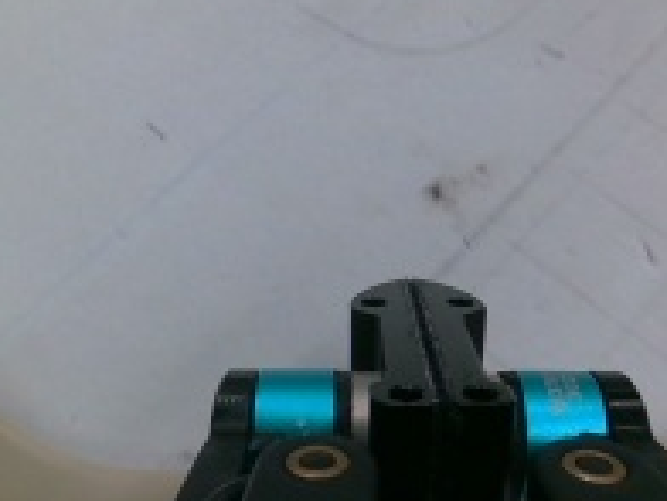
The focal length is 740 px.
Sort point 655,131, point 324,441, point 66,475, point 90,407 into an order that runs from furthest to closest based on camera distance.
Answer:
point 655,131
point 90,407
point 66,475
point 324,441

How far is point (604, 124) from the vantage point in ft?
0.466

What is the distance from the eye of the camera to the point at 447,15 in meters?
0.158

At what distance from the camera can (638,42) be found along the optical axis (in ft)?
0.500

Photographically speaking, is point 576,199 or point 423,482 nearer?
point 423,482

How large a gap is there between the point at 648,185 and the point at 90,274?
10.1cm

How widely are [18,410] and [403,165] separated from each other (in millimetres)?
79

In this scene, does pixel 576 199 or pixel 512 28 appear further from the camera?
pixel 512 28

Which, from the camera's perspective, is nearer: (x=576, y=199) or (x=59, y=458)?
(x=59, y=458)

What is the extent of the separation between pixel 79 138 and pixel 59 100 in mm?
11

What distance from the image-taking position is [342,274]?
12.7cm

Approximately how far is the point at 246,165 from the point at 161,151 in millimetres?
17

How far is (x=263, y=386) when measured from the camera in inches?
3.09

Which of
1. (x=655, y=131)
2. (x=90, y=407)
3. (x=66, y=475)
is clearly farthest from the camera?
(x=655, y=131)

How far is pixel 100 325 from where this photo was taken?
124 mm

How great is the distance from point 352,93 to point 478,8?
1.38 inches

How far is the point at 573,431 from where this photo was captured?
7.3 centimetres

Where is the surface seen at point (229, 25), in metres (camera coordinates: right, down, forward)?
(-0.022, -0.047, 0.159)

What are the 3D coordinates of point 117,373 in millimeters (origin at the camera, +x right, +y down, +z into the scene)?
(-35, 20, 119)

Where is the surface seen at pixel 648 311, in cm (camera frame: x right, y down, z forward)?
(5.2, 1.0, 12.1)

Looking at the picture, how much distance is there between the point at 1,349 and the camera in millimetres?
122

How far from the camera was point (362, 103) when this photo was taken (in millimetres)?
147
